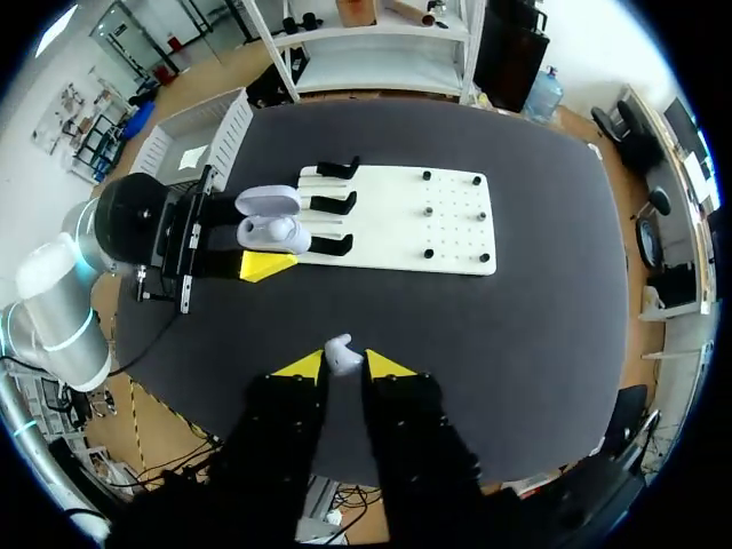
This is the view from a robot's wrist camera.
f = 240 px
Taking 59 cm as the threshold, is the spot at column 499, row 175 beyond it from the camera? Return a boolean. False
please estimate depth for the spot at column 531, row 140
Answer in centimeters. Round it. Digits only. 33
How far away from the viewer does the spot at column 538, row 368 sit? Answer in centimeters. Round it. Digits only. 25
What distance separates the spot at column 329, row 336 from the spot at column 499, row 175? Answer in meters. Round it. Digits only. 0.37
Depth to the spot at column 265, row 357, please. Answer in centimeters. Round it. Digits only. 32
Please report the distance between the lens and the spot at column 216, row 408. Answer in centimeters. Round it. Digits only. 31
